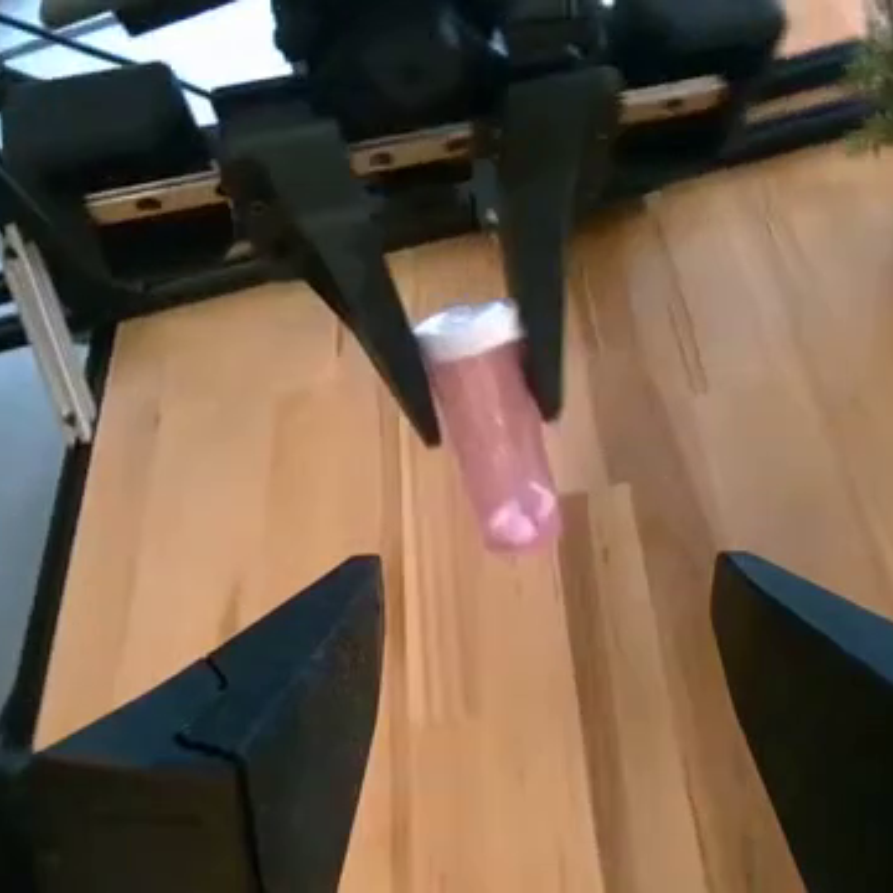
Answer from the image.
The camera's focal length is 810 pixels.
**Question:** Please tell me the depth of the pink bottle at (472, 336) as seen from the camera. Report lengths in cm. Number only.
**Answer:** 18.8

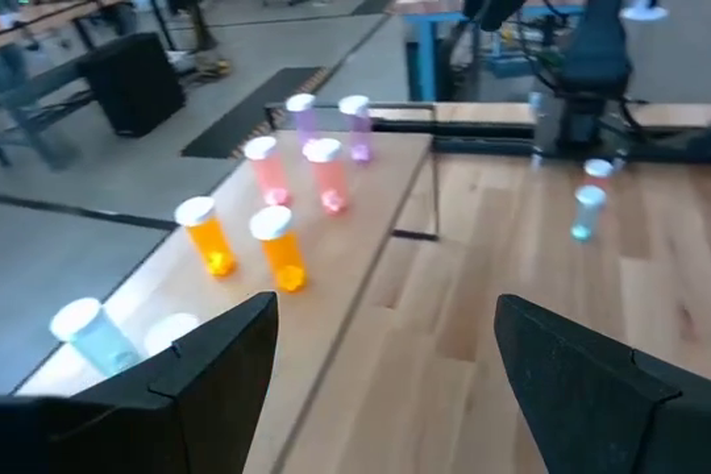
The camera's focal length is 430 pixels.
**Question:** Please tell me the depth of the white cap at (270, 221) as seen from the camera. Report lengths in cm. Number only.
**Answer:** 27.7

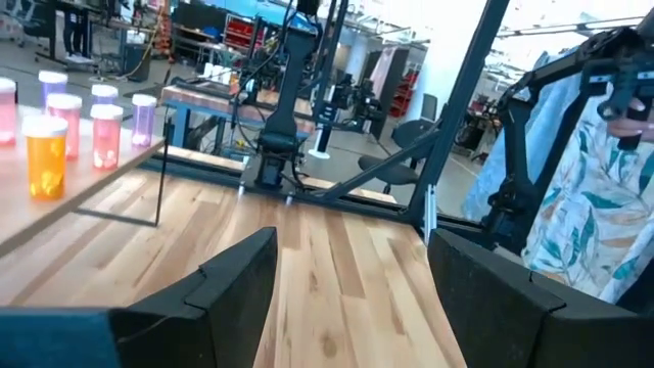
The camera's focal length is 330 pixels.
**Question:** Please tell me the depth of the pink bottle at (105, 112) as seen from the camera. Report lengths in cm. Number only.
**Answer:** 33.0

